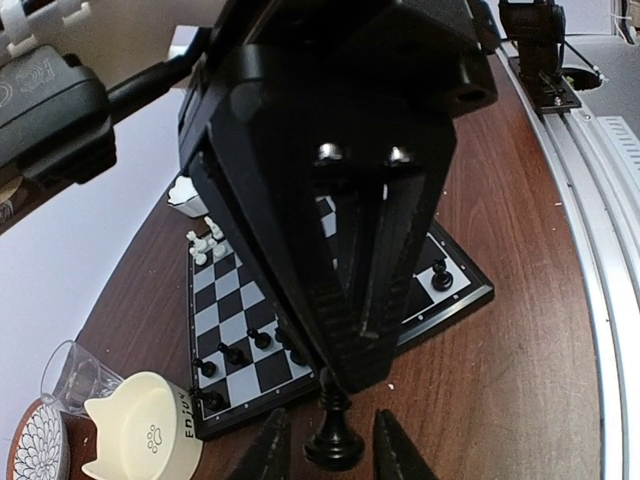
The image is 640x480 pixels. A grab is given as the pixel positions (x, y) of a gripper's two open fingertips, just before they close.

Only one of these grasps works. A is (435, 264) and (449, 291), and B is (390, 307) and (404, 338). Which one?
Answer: A

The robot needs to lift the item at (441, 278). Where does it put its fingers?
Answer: [[426, 282], [457, 272]]

